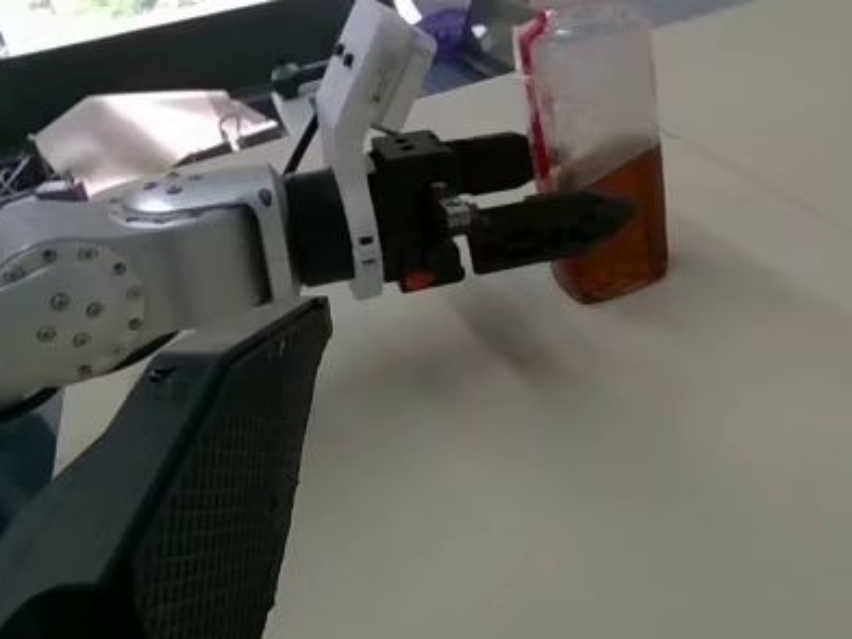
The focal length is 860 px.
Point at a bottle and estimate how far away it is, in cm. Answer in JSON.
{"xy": [583, 53], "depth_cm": 34.4}
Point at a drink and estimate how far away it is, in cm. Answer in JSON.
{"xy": [627, 264], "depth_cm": 39.2}
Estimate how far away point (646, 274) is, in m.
0.40
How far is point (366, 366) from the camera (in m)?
0.38
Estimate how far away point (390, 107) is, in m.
0.32
